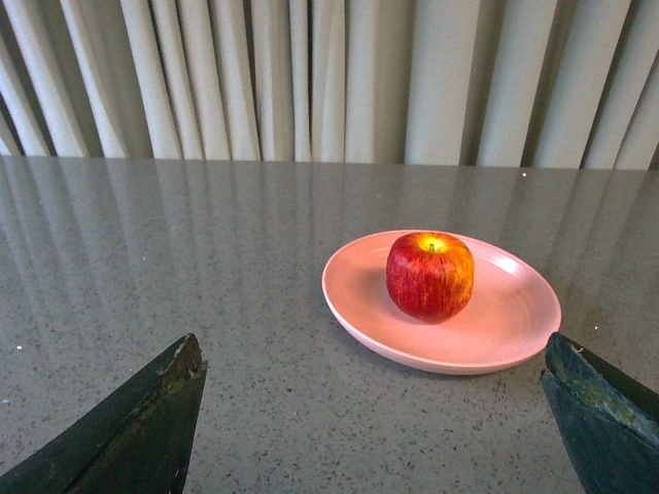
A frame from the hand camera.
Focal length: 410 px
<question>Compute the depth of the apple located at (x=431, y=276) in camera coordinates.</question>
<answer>approximately 30.2 cm</answer>
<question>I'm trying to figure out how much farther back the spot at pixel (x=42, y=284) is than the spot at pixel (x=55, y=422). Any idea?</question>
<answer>approximately 13.3 cm</answer>
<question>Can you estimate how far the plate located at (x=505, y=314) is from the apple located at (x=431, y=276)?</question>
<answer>approximately 9.5 cm</answer>
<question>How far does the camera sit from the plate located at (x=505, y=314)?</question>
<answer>approximately 34.9 cm</answer>
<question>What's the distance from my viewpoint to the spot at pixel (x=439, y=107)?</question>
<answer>approximately 67.8 cm</answer>
